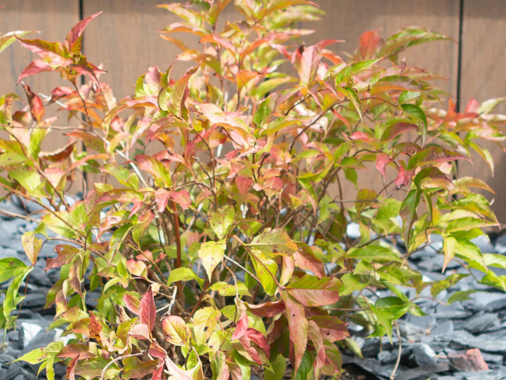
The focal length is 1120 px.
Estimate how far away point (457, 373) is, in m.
1.196
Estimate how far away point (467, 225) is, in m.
1.056
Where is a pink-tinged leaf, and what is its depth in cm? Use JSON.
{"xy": [297, 330], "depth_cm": 93.3}
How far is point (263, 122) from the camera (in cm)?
97.1
